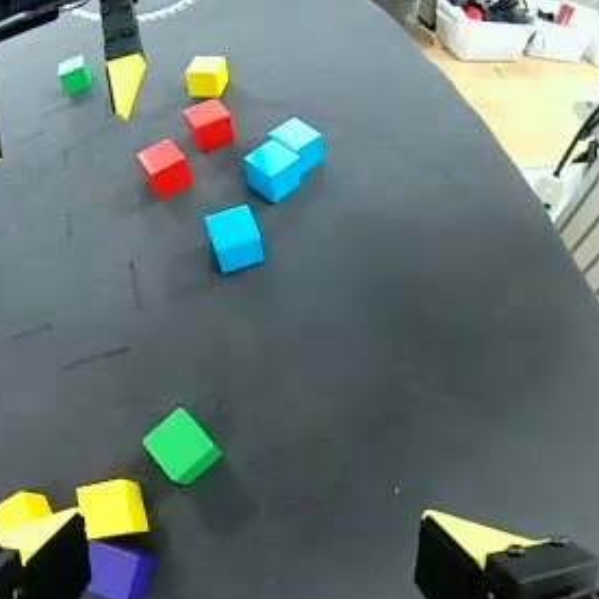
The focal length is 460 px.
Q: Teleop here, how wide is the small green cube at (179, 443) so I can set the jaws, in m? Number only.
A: 0.031
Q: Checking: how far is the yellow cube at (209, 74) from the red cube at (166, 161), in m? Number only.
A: 0.119
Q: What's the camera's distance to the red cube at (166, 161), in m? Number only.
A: 0.321
